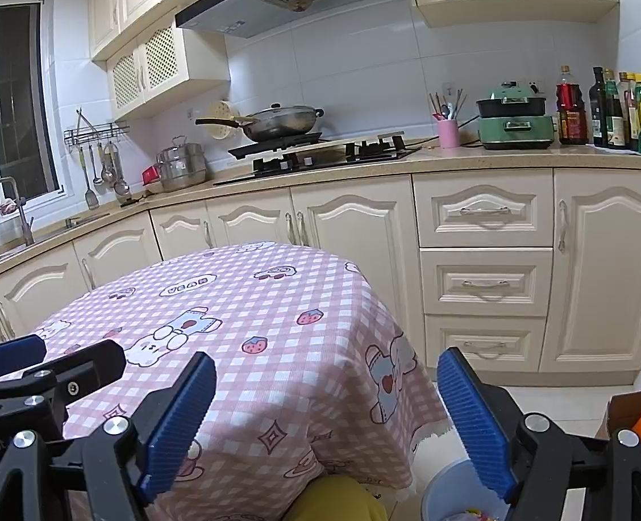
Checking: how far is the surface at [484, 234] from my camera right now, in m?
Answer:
The surface at [484, 234] sits about 0.907 m away.
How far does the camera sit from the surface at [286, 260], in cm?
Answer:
The surface at [286, 260] sits about 55.6 cm away.
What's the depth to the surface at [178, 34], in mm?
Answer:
Roughly 1381 mm.
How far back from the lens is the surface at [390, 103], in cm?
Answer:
Roughly 140.1 cm from the viewpoint.
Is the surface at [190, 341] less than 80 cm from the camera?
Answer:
Yes
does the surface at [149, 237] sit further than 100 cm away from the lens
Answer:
Yes
